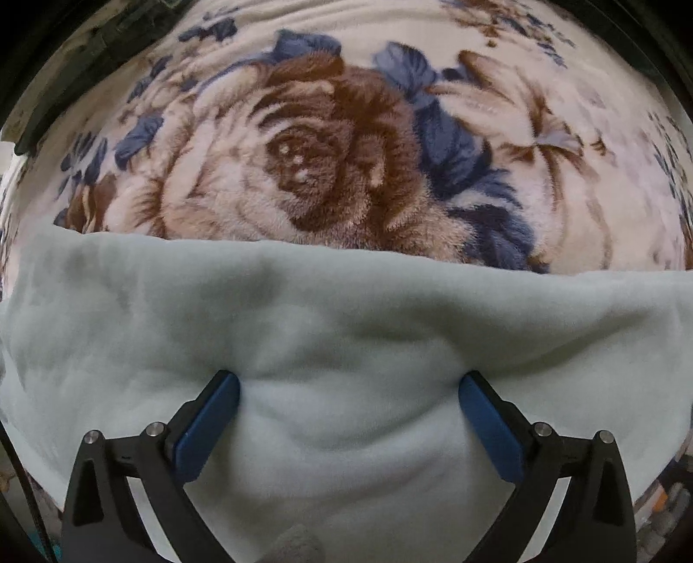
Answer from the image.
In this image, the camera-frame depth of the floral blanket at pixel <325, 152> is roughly eleven centimetres.
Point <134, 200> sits twelve centimetres from the camera.
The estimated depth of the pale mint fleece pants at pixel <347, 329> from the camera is nine centimetres.
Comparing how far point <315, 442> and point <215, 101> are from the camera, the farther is point <215, 101>.
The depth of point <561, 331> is nine centimetres.
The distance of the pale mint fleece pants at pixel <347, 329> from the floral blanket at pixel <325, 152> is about eight centimetres.
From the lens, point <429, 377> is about ten centimetres away.
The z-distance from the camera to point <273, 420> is ten centimetres.
